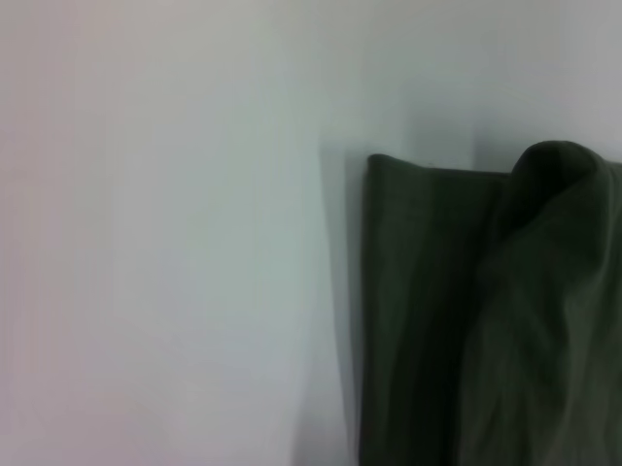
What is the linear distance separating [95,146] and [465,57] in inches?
5.98

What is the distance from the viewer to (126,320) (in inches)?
6.67

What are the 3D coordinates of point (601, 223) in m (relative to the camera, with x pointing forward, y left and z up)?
(0.202, -0.100, 0.005)

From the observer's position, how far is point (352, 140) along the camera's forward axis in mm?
213

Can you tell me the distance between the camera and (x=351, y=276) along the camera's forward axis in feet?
0.677

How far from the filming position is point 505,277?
0.207 metres

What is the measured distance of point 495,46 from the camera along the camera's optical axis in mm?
251

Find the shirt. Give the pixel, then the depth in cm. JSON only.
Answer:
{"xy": [486, 321], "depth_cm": 20.2}

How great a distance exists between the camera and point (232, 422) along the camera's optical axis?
18.1 centimetres

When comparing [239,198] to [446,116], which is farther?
[446,116]

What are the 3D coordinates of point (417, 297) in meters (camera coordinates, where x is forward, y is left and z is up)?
(0.209, -0.040, -0.021)

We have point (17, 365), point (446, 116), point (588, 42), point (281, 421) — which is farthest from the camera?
point (588, 42)

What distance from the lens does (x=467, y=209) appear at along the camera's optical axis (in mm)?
223

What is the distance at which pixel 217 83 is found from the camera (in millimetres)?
191

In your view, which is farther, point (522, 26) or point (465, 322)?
point (522, 26)

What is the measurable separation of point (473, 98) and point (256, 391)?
0.481ft

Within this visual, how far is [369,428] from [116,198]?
4.39 inches
